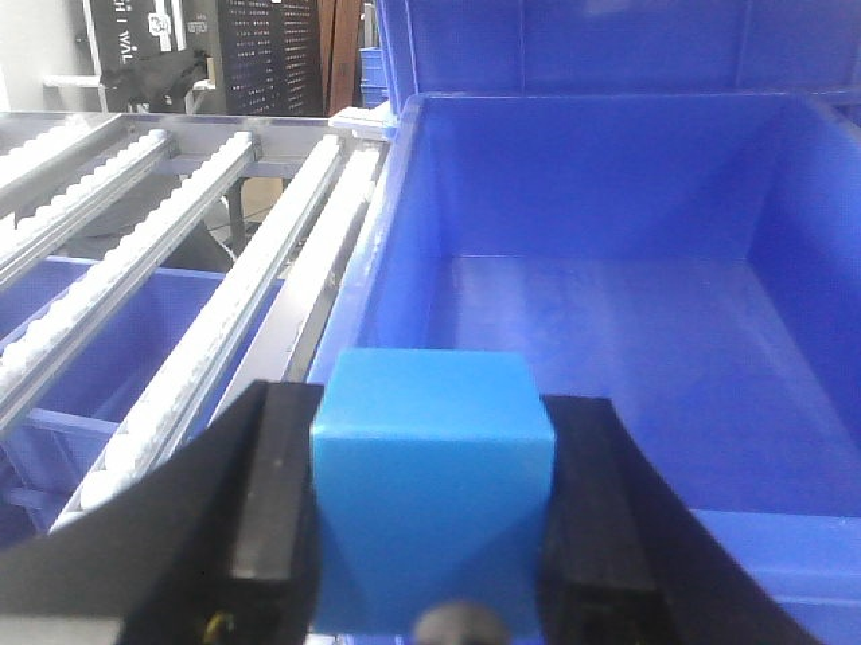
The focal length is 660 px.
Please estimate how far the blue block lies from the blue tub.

Looks like 0.534 m.

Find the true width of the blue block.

About 0.031 m, judging by the image.

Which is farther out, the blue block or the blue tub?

The blue tub is further.

